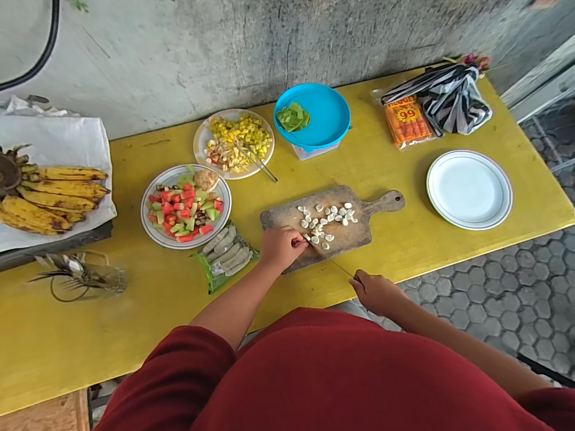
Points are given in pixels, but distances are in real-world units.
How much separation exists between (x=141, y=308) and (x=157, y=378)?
411 millimetres

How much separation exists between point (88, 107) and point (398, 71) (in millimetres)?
887

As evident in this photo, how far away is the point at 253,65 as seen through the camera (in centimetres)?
62.8

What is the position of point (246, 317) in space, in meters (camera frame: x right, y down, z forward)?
(-0.067, 0.166, 0.407)

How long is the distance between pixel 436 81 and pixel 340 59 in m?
0.266

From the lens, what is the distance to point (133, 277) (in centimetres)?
61.0

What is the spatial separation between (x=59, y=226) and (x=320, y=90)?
0.664 m

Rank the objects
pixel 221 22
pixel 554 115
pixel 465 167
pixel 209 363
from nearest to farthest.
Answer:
pixel 209 363, pixel 221 22, pixel 465 167, pixel 554 115

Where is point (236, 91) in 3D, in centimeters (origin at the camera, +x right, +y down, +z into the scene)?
(-14.1, -34.3, 68.8)

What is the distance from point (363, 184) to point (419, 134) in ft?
0.737

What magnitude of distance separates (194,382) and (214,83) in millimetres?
650

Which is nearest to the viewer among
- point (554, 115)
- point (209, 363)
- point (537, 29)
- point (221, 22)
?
point (209, 363)

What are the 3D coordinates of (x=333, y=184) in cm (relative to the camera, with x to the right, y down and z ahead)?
(12.7, -8.5, 68.1)

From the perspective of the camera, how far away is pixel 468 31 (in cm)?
73.7

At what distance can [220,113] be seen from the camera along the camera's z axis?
28.91 inches

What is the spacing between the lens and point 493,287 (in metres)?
1.365

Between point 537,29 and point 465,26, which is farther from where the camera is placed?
point 537,29

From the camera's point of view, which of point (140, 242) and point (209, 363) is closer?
point (209, 363)

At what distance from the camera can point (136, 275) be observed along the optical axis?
2.007 feet

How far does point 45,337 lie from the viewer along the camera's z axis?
1.846ft

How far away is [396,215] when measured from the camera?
0.646m

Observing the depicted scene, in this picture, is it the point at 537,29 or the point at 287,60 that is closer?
the point at 287,60

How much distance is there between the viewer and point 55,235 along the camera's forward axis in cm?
52.1
